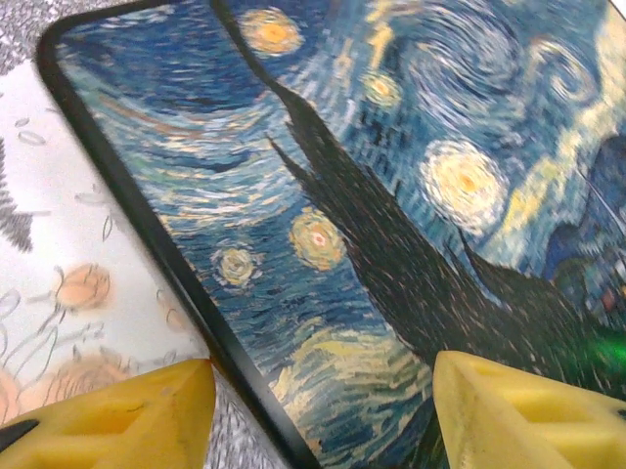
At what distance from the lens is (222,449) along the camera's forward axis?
0.149 m

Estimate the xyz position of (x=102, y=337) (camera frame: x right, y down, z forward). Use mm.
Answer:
(-83, 40, 147)

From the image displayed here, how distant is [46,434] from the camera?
61 mm

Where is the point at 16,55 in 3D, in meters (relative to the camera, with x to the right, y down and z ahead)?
(-0.133, -0.080, 0.168)

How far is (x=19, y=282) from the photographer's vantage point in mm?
143

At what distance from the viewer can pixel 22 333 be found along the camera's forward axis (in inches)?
5.46

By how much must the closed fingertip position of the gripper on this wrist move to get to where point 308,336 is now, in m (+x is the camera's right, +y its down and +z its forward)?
(-0.004, -0.003, 0.025)

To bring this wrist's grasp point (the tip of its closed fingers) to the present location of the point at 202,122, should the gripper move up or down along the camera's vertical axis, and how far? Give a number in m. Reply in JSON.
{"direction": "up", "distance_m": 0.072}

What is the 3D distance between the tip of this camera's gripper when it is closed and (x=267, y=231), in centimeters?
5.0

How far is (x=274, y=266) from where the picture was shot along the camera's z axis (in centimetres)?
12.1

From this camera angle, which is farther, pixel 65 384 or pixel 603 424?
pixel 65 384

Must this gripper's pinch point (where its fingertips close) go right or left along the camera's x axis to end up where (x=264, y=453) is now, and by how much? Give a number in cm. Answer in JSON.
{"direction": "left", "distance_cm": 2.3}

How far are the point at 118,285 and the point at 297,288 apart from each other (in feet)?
0.267

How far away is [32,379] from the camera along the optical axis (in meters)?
0.136

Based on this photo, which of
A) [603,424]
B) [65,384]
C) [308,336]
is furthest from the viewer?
[65,384]

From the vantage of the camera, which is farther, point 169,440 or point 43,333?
point 43,333

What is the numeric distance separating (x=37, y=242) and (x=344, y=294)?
12.3cm

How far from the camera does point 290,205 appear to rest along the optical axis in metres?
0.128

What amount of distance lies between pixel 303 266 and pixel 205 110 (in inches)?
2.46

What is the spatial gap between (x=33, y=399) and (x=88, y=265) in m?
0.050

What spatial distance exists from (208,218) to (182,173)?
1.7 cm

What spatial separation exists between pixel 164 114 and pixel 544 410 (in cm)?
13.0

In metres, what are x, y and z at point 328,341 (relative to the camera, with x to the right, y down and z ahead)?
(0.004, 0.033, 0.119)

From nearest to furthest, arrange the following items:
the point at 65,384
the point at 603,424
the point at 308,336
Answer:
the point at 603,424 < the point at 308,336 < the point at 65,384

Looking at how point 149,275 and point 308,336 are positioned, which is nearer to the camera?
point 308,336

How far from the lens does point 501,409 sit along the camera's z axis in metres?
0.064

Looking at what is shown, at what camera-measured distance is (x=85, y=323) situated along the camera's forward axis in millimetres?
146
